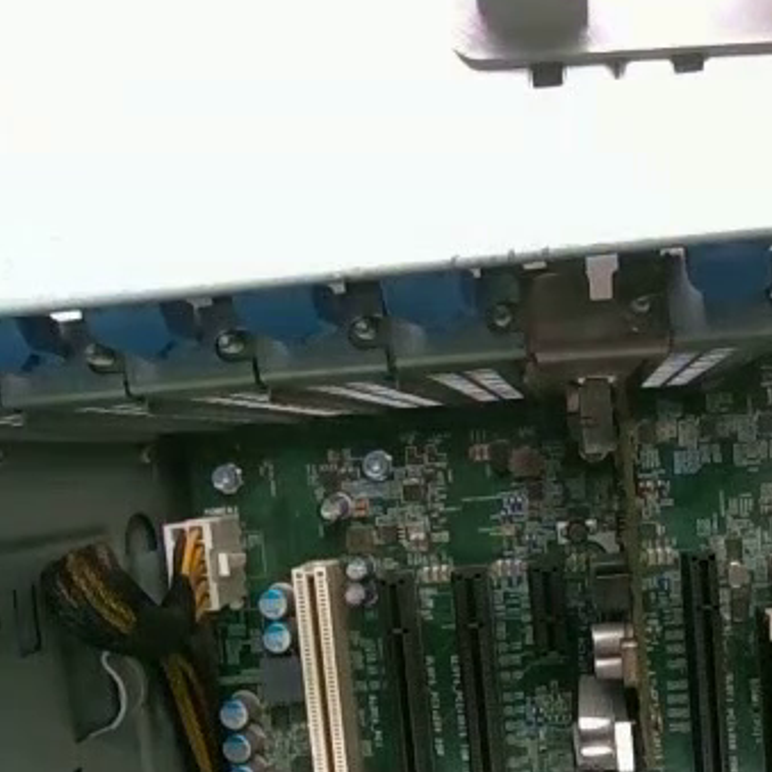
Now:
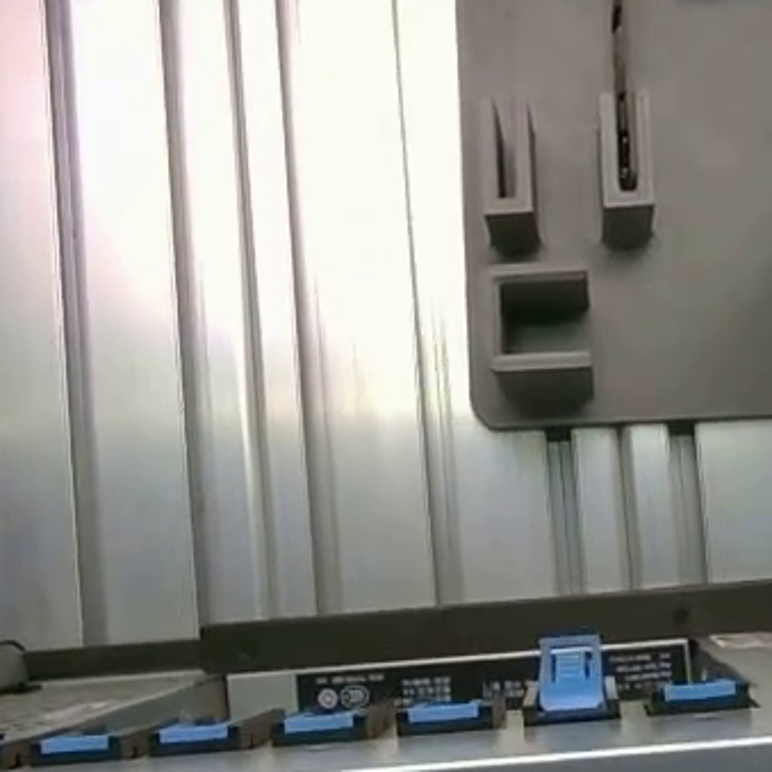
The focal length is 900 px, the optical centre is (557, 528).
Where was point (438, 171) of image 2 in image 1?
out of view
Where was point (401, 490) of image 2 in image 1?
hidden
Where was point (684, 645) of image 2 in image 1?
hidden
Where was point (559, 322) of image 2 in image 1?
out of view
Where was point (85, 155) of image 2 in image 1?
out of view
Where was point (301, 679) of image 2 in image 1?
hidden
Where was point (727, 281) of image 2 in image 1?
out of view
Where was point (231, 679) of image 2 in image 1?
hidden
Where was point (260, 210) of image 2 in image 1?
out of view
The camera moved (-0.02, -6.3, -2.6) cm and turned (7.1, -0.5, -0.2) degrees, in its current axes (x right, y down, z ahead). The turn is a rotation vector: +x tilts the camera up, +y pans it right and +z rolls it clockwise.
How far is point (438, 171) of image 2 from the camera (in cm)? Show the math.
Match in image 1: out of view, so can't triangulate
Depth ≈ 29.9 cm
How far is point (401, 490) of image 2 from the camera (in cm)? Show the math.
Match in image 1: hidden, so can't triangulate
Depth ≈ 29.2 cm
